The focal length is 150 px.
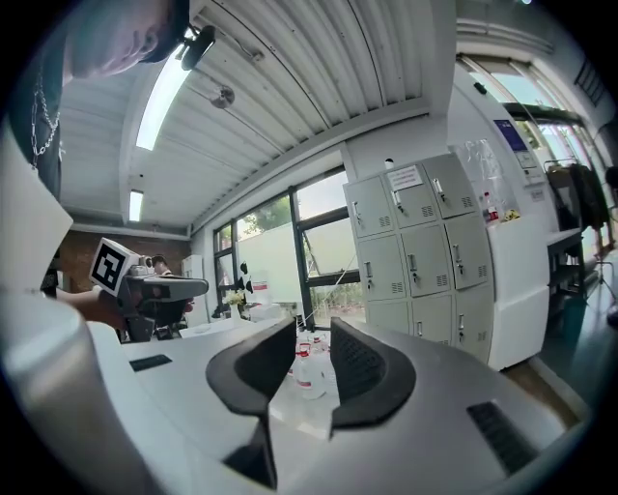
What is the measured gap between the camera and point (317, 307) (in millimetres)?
2009

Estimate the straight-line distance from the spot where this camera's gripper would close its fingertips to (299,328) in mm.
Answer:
2184

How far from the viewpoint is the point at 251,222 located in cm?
284.2

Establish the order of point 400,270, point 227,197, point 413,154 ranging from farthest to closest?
1. point 227,197
2. point 413,154
3. point 400,270

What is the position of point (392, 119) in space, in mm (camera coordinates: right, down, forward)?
(944, -1465, 1234)

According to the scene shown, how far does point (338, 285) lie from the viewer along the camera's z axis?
1883mm

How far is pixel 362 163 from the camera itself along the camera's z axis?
4.858 feet

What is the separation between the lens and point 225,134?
138.6cm

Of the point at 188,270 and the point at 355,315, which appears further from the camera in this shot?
the point at 188,270

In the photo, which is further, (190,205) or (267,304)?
(190,205)

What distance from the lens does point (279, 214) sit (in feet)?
8.083

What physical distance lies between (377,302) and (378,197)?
73.4 cm

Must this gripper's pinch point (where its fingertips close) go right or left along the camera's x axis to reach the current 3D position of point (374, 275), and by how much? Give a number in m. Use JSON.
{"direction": "right", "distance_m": 0.441}

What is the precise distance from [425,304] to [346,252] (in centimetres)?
120.0

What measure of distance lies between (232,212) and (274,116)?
2055 mm

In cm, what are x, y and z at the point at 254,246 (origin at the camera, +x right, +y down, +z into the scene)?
(-108.8, -0.4, 271.1)

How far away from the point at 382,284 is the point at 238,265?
2.845 m

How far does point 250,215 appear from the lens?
2.856 meters

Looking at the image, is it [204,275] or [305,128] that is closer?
[305,128]

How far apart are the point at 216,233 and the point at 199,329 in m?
2.967

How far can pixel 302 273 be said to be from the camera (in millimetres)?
2030

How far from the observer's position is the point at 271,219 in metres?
2.550

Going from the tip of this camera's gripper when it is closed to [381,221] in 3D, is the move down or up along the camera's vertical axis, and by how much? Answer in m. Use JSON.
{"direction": "up", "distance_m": 0.221}

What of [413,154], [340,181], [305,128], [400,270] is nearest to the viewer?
[400,270]

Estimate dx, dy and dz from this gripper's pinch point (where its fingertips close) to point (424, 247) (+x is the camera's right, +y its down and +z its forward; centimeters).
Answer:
(72.9, -4.8, 68.5)

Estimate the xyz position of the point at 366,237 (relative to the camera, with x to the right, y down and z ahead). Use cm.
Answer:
(39.3, -6.3, 98.9)

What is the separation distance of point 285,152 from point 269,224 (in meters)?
1.244
